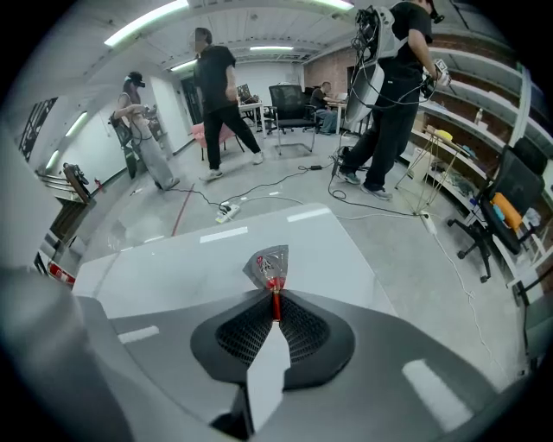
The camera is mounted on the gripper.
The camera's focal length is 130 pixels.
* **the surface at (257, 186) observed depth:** 117 centimetres
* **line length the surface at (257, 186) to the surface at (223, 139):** 117 centimetres
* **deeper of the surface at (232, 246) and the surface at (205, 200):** the surface at (205, 200)
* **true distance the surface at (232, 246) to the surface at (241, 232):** 3 centimetres
